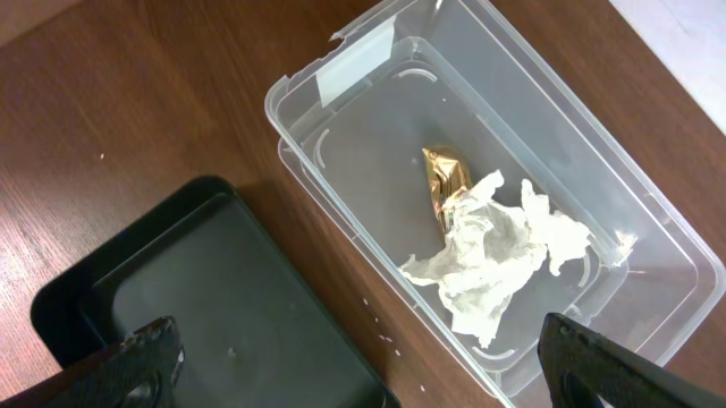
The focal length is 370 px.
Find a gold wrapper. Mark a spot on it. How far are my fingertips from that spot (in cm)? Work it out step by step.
Where the fingertips would meet: at (360, 334), depth ≈ 9.5 cm
Gold wrapper: at (447, 170), depth ≈ 33.1 cm
Ahead = object depth − fingertip depth = 33.1 − 9.5 = 23.6 cm
Right of the fingertips ≈ 7.6 cm
Down from the fingertips ≈ -6.4 cm
Total distance = √(ahead² + right² + down²) = √(23.6² + 7.6² + (-6.4)²) = 25.6 cm
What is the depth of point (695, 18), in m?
0.347
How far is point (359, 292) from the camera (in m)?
0.344
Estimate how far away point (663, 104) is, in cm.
38.9
